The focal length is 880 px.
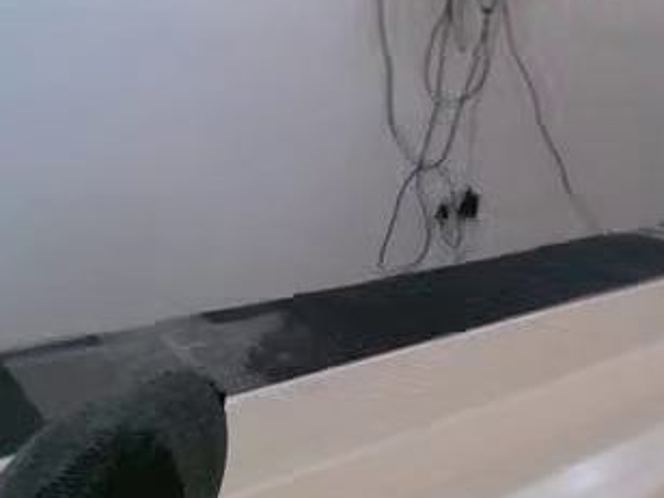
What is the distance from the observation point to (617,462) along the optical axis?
0.29 metres

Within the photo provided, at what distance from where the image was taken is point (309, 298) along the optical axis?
1.437ft

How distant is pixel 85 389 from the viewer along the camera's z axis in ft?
1.13

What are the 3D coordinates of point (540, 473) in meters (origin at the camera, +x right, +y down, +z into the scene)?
(0.068, 0.074, 0.277)

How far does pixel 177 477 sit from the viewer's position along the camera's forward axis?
0.09 meters

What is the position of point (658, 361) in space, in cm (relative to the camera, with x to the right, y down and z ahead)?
(13.9, 4.8, 35.6)

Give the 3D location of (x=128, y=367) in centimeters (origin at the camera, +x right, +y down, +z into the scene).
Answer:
(-8.2, 4.8, 36.1)

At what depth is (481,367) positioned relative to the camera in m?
0.31

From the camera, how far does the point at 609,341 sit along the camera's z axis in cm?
35.8

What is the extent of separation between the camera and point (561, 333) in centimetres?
34.1

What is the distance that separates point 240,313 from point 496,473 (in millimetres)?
176

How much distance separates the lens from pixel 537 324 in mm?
335

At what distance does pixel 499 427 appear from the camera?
29.3cm
